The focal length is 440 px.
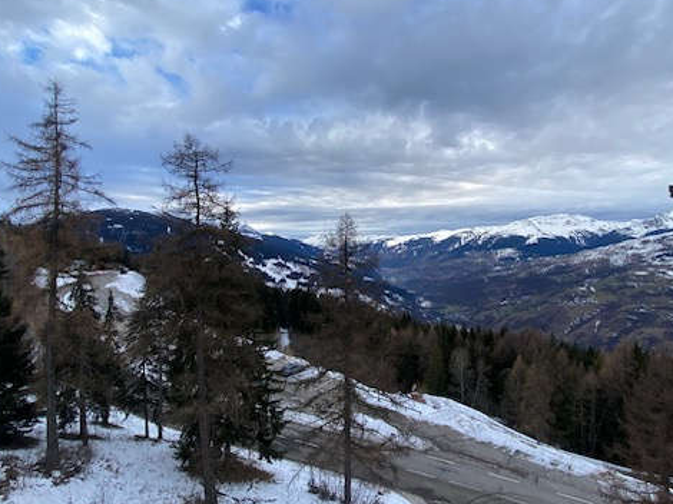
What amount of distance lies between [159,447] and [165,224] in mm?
13724

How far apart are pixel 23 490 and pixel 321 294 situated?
33.8 feet

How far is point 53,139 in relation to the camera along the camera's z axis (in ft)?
46.6

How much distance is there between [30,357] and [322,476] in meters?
15.5

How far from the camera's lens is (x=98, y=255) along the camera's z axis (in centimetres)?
1549

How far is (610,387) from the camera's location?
4261 cm

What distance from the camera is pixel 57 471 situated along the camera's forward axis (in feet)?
51.0

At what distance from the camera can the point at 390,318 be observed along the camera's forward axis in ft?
48.9

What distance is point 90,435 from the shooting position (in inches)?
926

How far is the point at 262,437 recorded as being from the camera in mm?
23778

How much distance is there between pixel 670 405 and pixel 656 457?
2365mm

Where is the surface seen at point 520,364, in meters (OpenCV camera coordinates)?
(21.10, 12.87, 49.77)

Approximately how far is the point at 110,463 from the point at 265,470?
7195 millimetres

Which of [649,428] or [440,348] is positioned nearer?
[649,428]

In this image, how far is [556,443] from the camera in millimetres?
44312

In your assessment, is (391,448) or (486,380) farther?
(486,380)

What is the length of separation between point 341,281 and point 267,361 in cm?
804

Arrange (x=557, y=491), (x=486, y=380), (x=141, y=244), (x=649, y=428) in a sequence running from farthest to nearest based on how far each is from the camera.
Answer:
(x=486, y=380) > (x=557, y=491) > (x=649, y=428) > (x=141, y=244)

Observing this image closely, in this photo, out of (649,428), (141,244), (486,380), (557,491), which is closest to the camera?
(141,244)

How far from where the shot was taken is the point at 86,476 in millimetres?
16135

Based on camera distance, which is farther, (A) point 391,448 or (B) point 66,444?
(B) point 66,444

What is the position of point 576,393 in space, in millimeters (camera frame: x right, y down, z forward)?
(24175, 14204, 43580)

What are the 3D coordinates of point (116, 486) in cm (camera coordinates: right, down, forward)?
(-783, 838, 1637)
